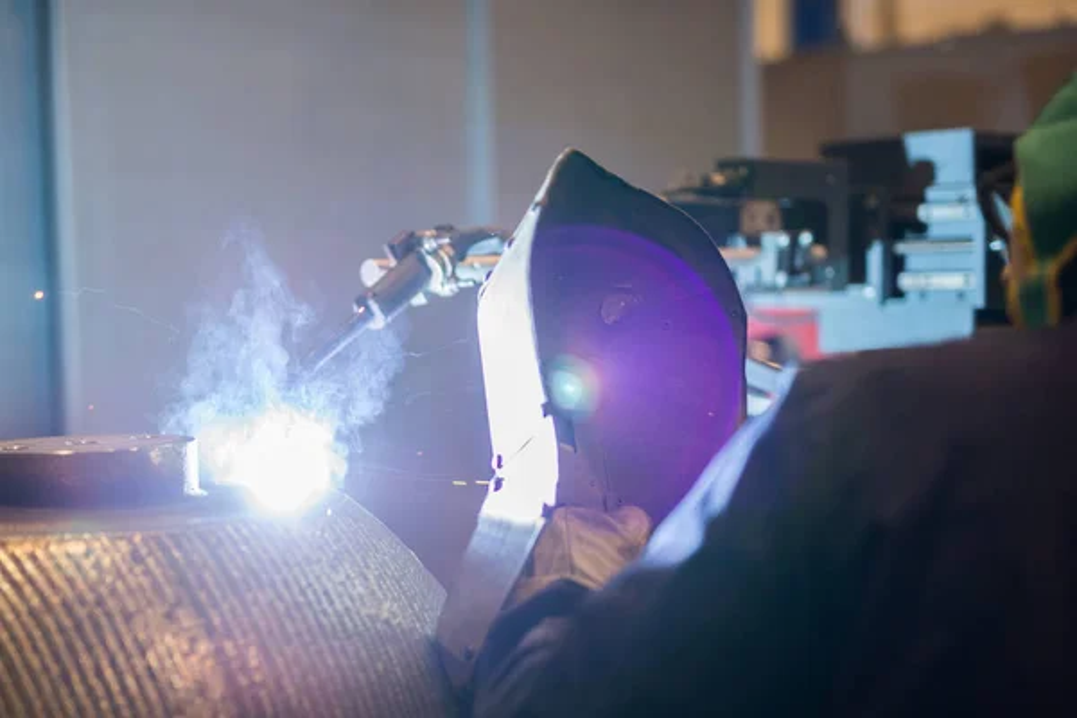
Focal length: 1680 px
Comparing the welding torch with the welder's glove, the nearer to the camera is the welder's glove.
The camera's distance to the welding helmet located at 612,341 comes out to 1.36 m.
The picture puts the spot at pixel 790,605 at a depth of 1.00 m.
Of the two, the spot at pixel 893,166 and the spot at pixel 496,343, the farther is the spot at pixel 893,166.
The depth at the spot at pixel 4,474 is 1.28 m.
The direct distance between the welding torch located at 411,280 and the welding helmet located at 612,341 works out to 0.23 m.
